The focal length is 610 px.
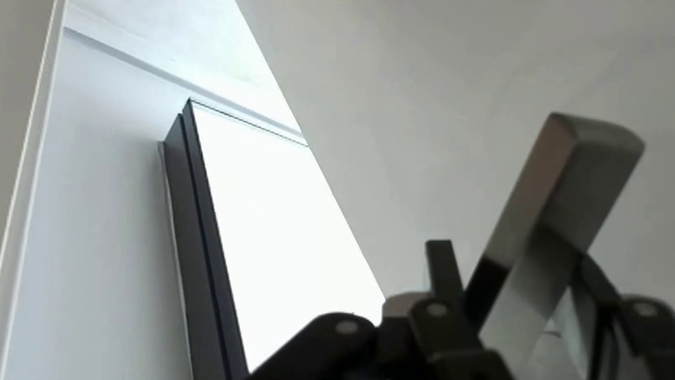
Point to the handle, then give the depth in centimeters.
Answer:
[582, 187], 13.1 centimeters

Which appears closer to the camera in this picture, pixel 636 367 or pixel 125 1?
pixel 636 367

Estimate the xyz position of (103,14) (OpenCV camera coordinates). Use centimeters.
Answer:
(-35.4, -26.7, 98.7)

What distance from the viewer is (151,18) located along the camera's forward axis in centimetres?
102.1

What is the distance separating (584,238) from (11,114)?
0.306m

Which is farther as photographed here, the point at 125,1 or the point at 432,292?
the point at 125,1

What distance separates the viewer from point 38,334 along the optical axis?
470 mm

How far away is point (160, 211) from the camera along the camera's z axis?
2.296 feet

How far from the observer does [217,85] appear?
1.121 meters

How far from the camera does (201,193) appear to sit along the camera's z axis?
64.0 cm

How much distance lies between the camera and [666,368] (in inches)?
3.69

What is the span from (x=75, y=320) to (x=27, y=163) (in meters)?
0.219

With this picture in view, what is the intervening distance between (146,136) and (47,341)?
39.8cm

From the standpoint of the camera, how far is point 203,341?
1.662 feet

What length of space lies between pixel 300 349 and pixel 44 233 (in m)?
0.513

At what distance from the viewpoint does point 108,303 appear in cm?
53.6

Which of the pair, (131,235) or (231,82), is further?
(231,82)

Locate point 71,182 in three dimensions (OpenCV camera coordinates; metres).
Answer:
(-0.265, -0.006, 0.644)
